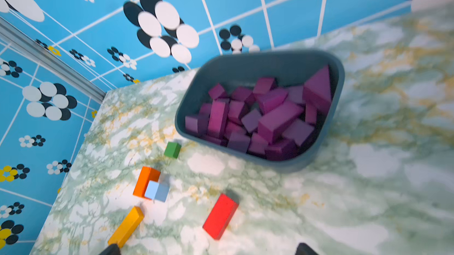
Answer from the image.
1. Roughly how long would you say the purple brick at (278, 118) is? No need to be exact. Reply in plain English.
The estimated length of the purple brick at (278, 118) is 6 cm.
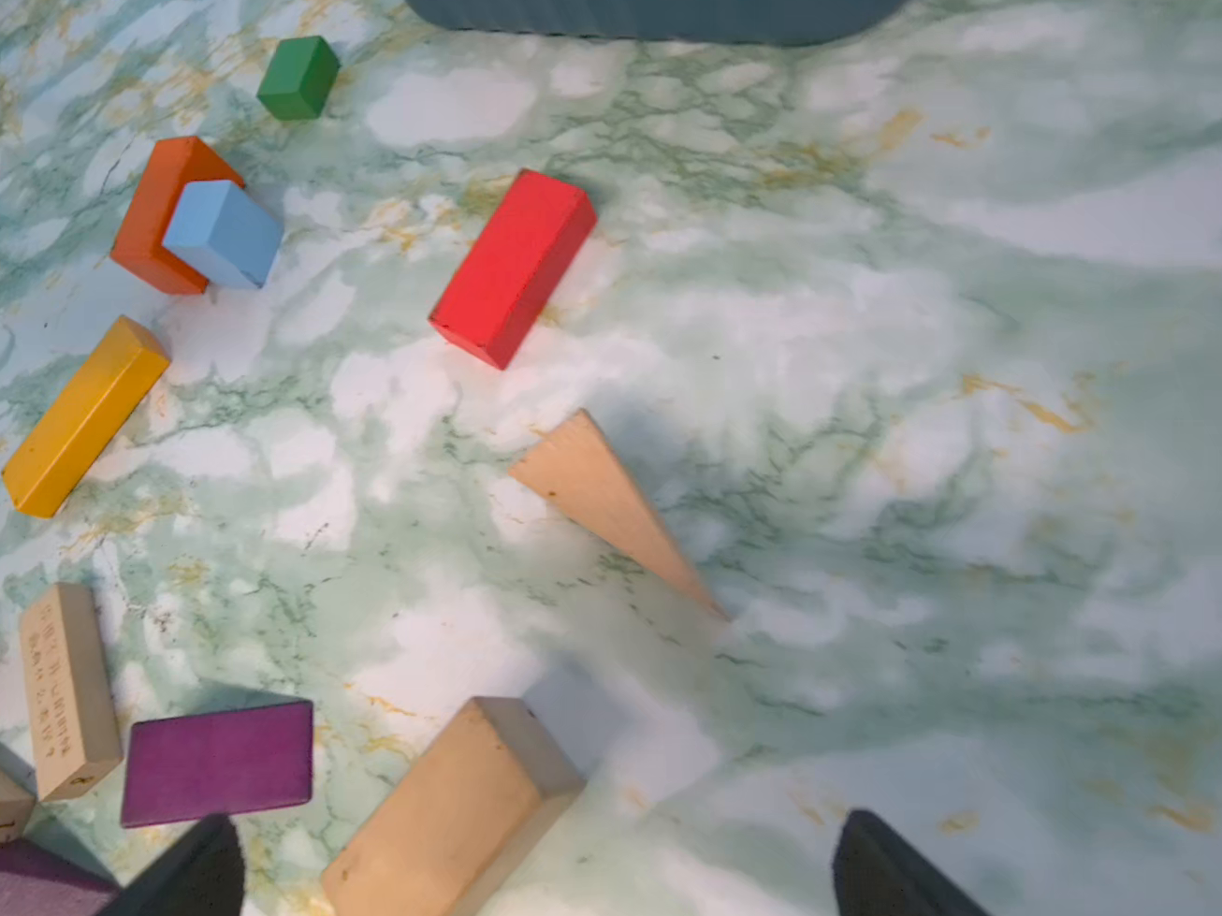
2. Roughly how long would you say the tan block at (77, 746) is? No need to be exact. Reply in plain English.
The estimated length of the tan block at (77, 746) is 8 cm.
